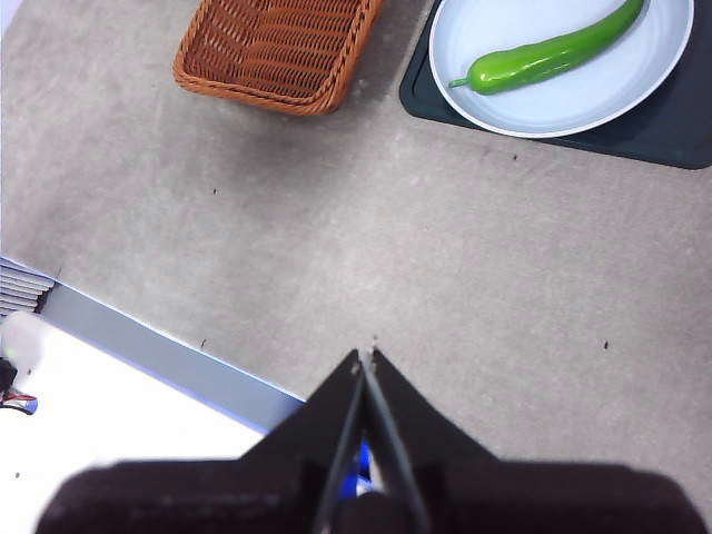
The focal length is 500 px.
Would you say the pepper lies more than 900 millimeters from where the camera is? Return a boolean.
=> false
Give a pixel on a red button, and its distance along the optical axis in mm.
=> There isn't a red button in this view.
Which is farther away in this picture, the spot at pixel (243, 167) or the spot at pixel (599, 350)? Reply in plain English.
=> The spot at pixel (243, 167), I'd say.
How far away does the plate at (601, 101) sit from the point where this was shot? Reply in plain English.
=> The plate at (601, 101) sits about 399 millimeters away.
